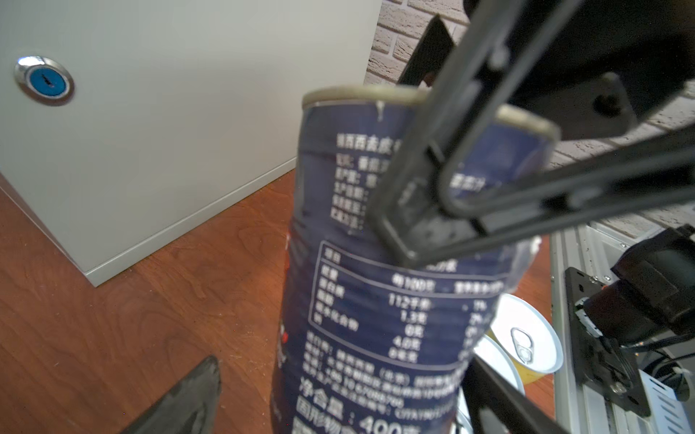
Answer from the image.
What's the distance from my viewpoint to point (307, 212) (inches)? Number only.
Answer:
2.5
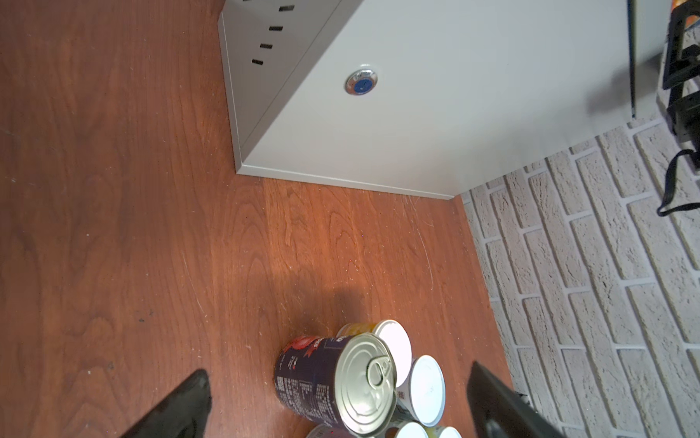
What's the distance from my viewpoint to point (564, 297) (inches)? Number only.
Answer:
24.0
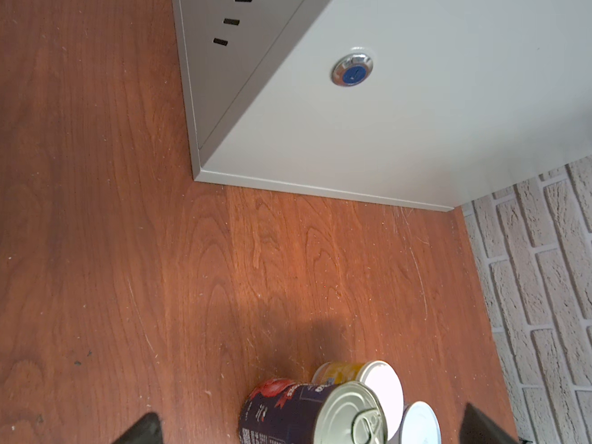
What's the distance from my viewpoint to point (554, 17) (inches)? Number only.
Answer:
7.6
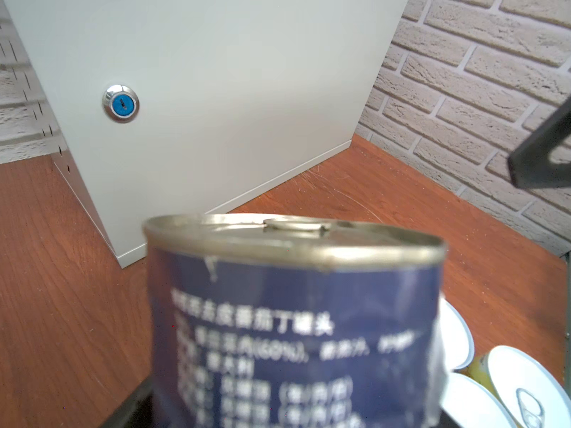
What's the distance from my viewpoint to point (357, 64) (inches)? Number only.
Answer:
16.6
